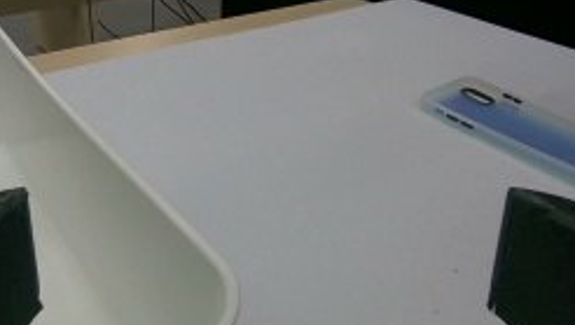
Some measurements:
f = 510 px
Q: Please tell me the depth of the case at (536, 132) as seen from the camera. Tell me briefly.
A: Roughly 16.5in.
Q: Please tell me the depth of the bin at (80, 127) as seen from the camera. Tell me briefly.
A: Roughly 7.0in.
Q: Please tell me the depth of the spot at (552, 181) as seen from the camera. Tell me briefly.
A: Roughly 14.6in.
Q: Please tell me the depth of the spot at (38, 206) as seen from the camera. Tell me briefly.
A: Roughly 10.7in.
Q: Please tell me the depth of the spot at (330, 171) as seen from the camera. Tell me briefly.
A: Roughly 13.5in.
